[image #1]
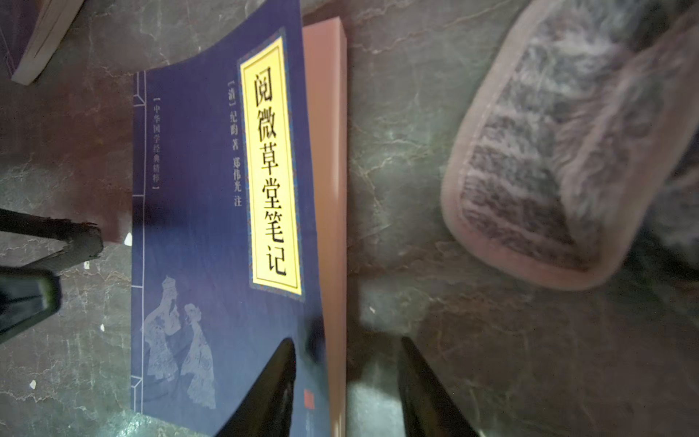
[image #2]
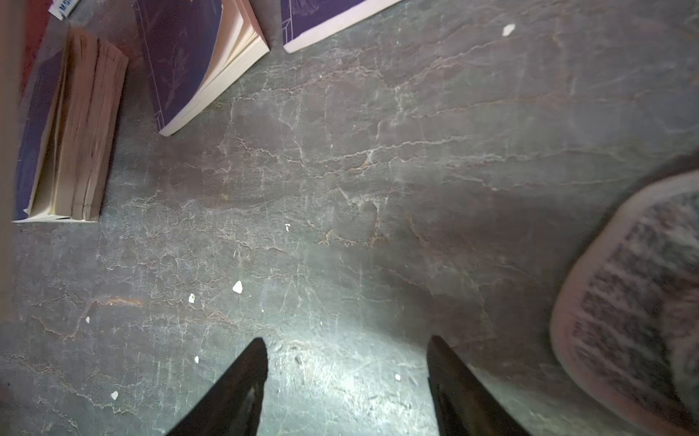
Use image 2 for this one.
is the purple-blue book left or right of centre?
Left
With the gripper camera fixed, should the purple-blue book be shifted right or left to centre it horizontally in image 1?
Right
